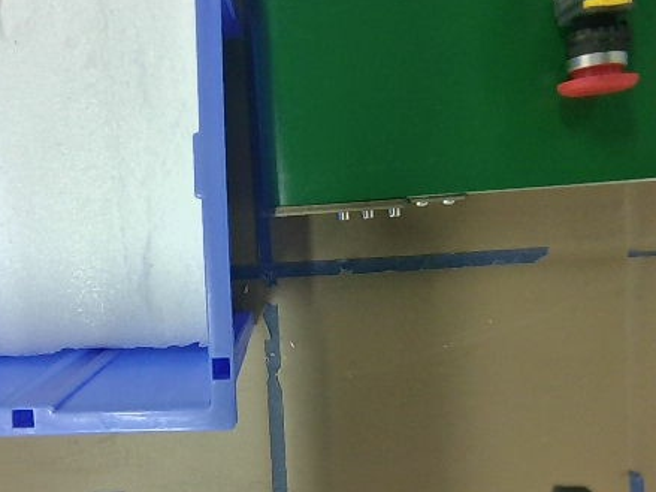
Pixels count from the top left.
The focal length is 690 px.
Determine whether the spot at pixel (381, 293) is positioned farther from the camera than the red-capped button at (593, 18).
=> yes
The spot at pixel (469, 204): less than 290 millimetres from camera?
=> no
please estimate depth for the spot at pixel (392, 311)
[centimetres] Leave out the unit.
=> 45.3
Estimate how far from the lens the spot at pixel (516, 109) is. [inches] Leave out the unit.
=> 15.3
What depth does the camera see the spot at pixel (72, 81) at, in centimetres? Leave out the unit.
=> 41.6
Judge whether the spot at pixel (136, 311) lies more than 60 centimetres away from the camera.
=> no
